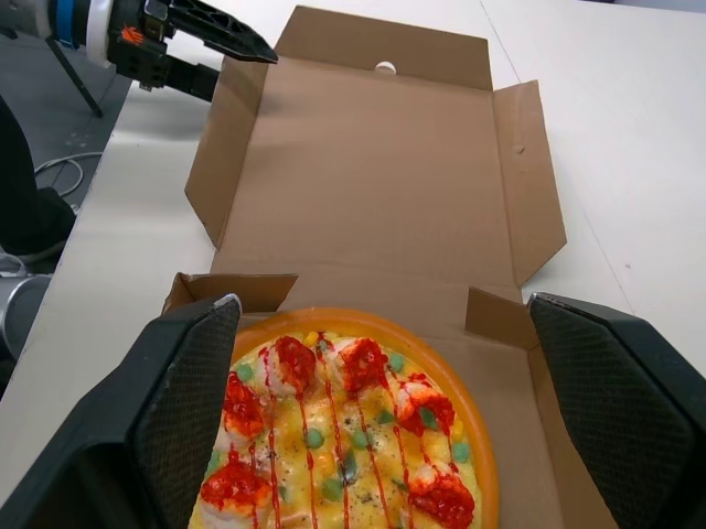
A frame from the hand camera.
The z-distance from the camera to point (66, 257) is 0.28 m.
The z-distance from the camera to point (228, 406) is 0.22 m.
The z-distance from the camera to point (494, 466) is 0.22 m.
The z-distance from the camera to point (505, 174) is 0.36 m.
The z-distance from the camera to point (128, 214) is 0.30 m.
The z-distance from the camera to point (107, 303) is 0.27 m.
